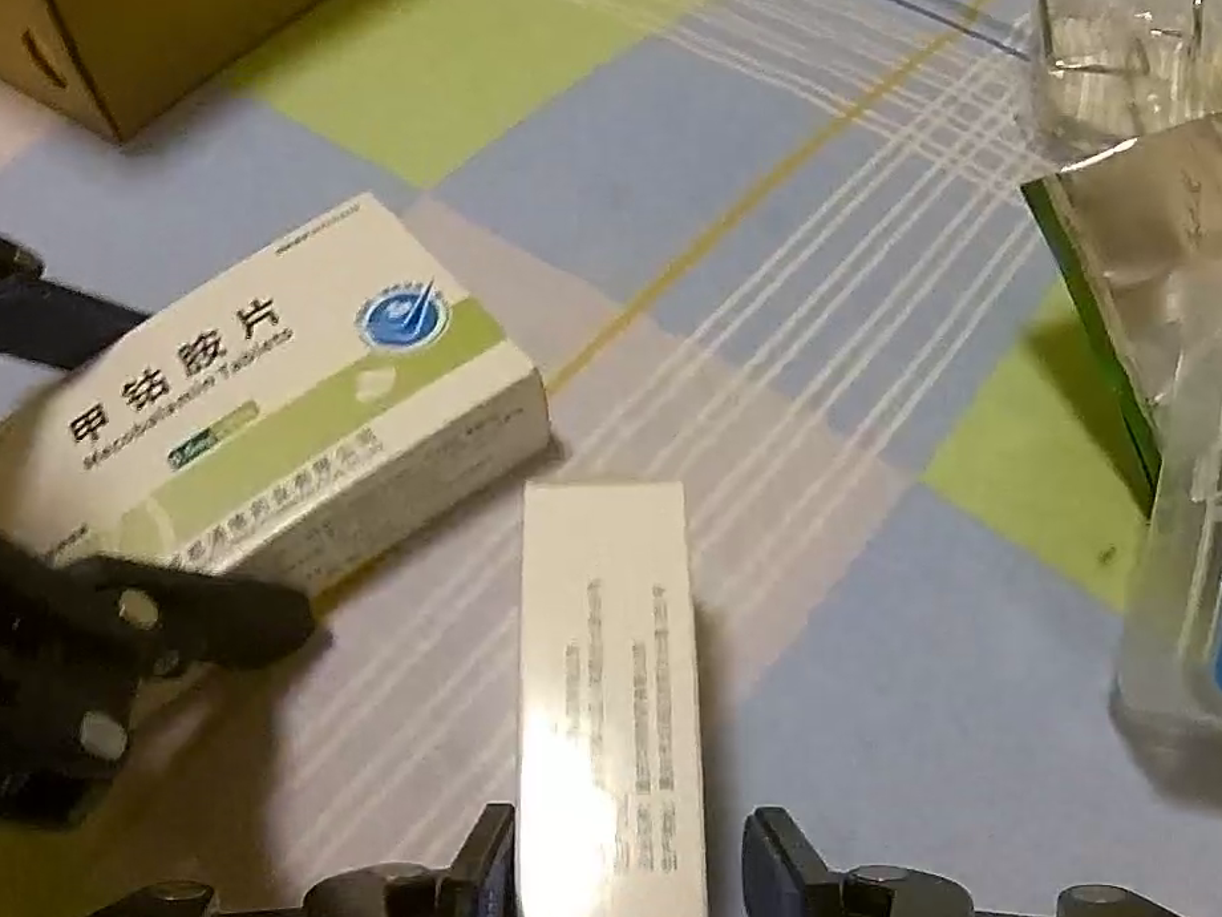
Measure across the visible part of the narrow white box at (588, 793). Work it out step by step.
True span ≈ 2.3 cm
Opposite edges: (518, 793), (703, 793)
Apparent span = 703 − 518 = 185 px
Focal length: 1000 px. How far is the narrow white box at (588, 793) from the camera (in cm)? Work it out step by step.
Depth = focal length × true span / apparent span = 1000 × 2.3 / 185 = 12.4 cm
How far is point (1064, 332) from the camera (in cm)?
20.9
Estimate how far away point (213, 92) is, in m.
0.257
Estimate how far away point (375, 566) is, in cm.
18.3
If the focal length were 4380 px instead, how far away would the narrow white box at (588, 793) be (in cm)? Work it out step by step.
Depth = focal length × true span / apparent span = 4380 × 2.3 / 185 = 54.5 cm
